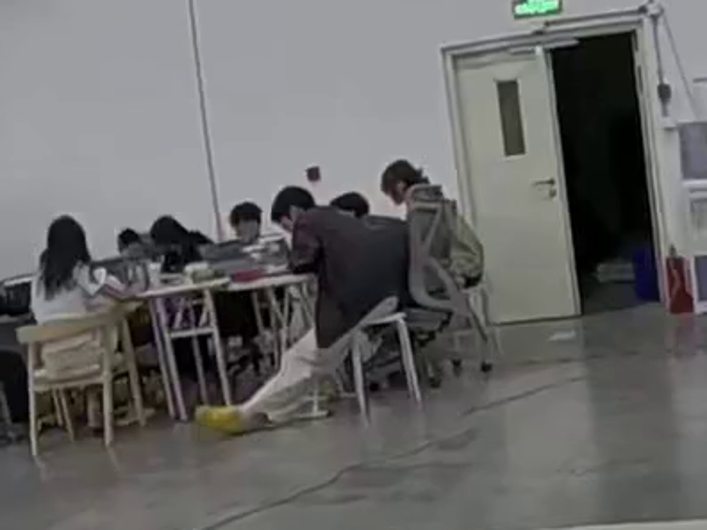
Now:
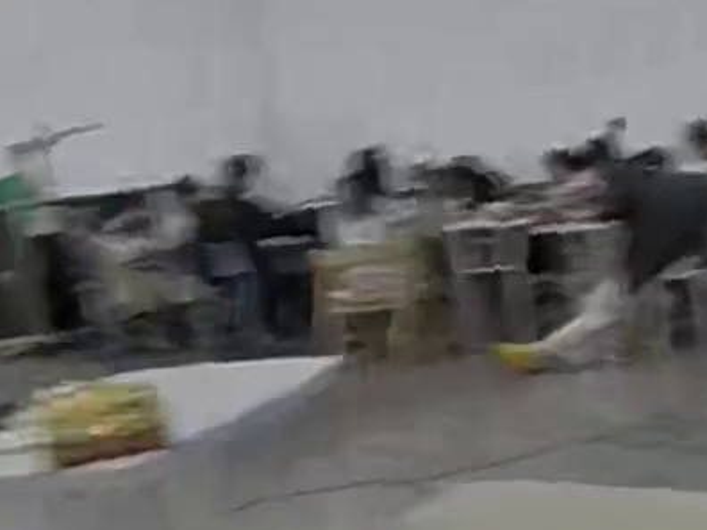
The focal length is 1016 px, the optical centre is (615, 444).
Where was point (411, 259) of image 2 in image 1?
[112, 329]
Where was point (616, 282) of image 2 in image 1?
[315, 334]
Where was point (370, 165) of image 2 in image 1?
[65, 235]
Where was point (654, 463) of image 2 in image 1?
[360, 513]
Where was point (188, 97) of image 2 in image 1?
out of view
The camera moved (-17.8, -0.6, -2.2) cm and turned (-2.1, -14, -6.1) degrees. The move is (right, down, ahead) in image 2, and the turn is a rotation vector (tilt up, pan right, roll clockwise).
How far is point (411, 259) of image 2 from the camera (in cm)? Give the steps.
Match in image 1: (112, 329)
Lens distortion: too large to triangulate
Estimated depth ~ 550.7 cm
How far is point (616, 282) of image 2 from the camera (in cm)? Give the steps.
Match in image 1: (315, 334)
Lens distortion: too large to triangulate
Estimated depth ~ 506.5 cm
